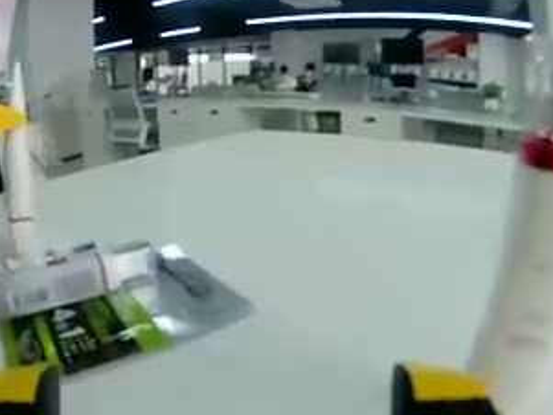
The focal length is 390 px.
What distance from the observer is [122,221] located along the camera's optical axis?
40.3cm

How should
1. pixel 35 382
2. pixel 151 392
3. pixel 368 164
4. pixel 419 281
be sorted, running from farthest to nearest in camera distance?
pixel 368 164
pixel 419 281
pixel 151 392
pixel 35 382

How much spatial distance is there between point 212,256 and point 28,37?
441.8cm

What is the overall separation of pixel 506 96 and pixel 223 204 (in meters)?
4.803

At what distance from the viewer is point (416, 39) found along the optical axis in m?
4.414

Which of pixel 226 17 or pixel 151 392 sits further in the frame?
pixel 226 17

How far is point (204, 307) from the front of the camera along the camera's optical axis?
0.799ft

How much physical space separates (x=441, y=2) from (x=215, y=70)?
10.275 ft

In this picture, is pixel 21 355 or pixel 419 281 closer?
pixel 21 355

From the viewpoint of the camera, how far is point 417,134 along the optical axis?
251.0 cm

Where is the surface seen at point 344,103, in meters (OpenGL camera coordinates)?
(0.464, 0.683, -2.477)

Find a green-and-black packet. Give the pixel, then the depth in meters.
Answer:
[79,331], 0.201 meters

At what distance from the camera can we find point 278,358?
0.654 feet

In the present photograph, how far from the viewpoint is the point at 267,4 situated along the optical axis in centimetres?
452.6

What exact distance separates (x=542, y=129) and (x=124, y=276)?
0.828 ft

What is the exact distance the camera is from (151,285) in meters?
0.258

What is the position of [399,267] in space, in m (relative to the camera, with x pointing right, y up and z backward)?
(0.107, -0.051, -0.319)

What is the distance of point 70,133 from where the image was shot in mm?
3782
